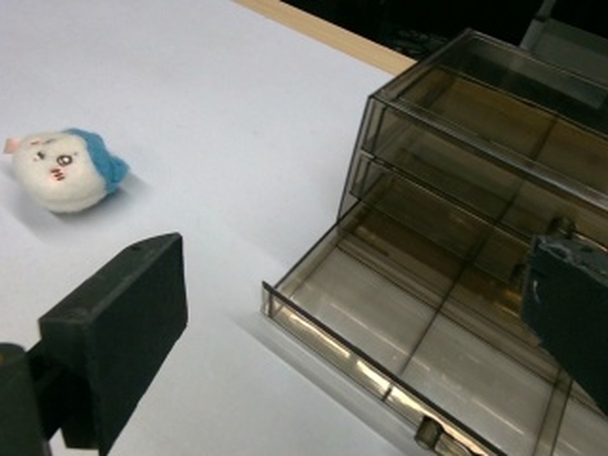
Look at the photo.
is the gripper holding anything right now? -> no, nothing
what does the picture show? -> a small white and blue plush toy and a see-through brownish drawer unit with an open, empty drawer sit on a white table, with dark gripper fingers at the edges.
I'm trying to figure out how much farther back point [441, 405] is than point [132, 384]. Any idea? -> ~0.13 m
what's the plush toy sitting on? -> the plush toy is on the white table.
